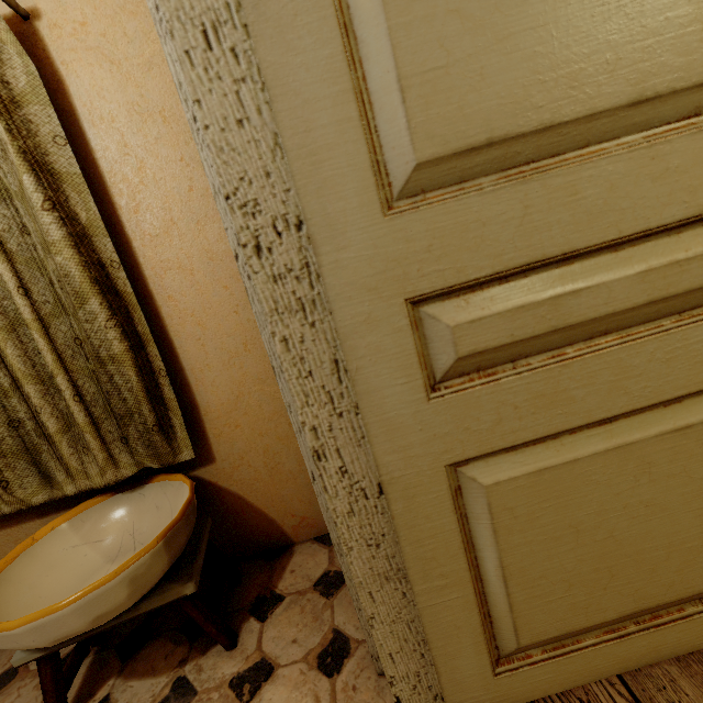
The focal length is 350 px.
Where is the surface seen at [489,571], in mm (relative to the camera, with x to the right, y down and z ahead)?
(327, 523, 834)

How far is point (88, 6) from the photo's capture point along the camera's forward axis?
1227mm

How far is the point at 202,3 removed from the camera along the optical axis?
57cm

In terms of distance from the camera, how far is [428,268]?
0.66 m

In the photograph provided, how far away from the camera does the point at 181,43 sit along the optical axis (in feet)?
1.90

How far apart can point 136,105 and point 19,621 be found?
168 centimetres

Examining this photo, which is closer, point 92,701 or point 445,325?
point 445,325

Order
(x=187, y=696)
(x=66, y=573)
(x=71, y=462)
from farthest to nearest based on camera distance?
(x=71, y=462), (x=66, y=573), (x=187, y=696)

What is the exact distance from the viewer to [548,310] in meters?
0.69

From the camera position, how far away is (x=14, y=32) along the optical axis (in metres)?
1.23

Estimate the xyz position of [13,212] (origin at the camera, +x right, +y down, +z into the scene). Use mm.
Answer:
(-1238, -509, 1288)

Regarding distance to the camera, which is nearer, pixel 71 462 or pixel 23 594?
pixel 23 594

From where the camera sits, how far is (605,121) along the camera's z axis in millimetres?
632

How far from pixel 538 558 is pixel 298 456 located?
1.08 m

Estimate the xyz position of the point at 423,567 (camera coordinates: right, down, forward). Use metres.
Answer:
(0.16, 0.49, 0.80)

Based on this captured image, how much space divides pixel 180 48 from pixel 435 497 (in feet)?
3.14

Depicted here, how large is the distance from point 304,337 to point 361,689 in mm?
1132

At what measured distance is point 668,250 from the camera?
0.69m

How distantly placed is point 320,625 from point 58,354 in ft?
4.72

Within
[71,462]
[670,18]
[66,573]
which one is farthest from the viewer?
[71,462]

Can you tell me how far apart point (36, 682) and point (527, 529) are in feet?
6.51

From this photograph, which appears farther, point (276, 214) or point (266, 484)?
point (266, 484)

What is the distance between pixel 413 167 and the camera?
2.03 feet
